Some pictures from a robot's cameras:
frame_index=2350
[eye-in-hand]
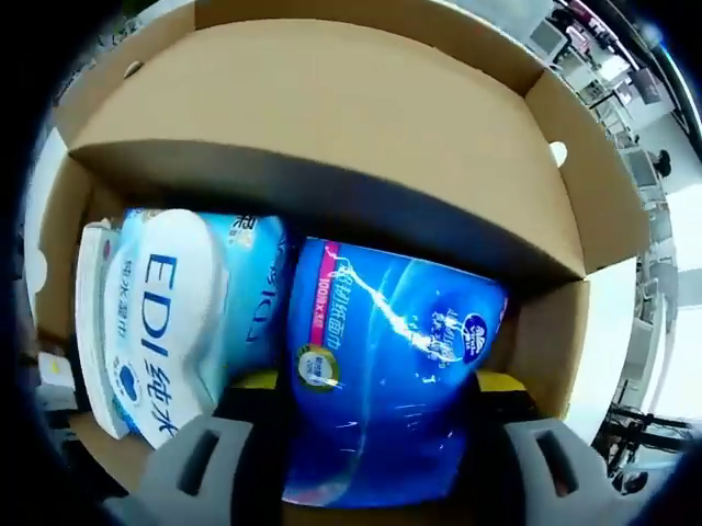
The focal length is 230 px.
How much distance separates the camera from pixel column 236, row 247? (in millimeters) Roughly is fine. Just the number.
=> 68
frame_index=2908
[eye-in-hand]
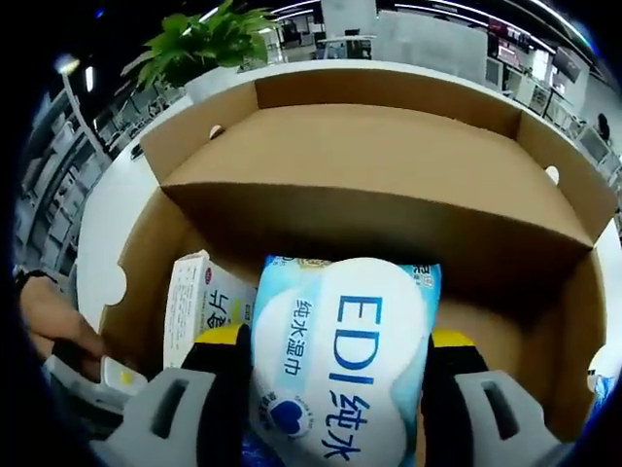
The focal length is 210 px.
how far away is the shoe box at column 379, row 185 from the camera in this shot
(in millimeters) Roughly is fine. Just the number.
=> 74
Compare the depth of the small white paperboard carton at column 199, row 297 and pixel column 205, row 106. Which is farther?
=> pixel column 205, row 106
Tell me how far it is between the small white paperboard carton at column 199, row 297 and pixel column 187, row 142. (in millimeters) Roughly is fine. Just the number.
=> 115
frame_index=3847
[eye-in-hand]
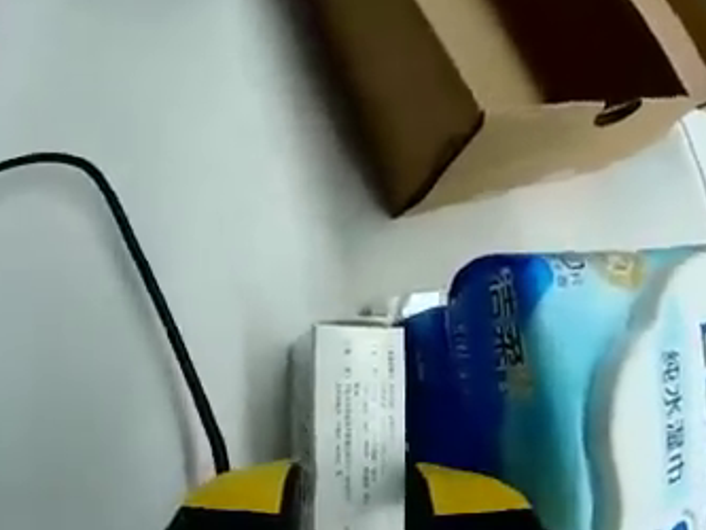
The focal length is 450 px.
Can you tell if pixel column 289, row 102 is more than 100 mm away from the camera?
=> Yes
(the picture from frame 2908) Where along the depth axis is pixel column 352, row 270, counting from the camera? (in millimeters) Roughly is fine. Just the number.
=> 87
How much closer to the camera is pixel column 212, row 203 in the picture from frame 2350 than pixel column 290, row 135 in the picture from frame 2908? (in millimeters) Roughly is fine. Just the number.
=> 37
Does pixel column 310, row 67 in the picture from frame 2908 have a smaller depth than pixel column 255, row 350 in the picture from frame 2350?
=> No
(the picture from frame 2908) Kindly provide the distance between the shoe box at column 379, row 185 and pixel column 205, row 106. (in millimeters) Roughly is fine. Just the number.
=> 160
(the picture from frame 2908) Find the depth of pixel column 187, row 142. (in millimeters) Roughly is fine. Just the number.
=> 117
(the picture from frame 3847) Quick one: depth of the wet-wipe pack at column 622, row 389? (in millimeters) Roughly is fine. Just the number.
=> 84
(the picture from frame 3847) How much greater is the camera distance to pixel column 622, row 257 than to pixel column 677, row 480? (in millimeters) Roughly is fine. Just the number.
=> 24
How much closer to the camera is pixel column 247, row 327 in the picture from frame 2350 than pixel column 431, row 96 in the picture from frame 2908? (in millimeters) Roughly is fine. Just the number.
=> 69
